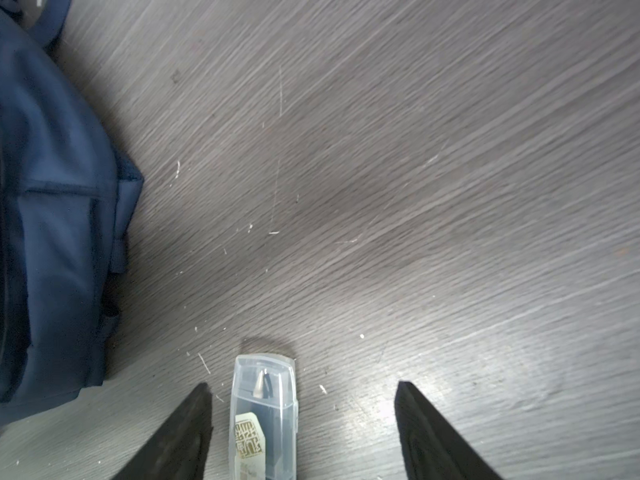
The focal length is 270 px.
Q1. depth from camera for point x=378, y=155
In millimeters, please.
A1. ~153 mm

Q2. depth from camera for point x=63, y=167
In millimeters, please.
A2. ~168 mm

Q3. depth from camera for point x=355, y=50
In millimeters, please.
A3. ~154 mm

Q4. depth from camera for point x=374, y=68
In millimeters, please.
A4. ~151 mm

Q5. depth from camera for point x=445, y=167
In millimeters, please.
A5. ~142 mm

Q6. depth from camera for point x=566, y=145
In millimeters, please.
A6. ~125 mm

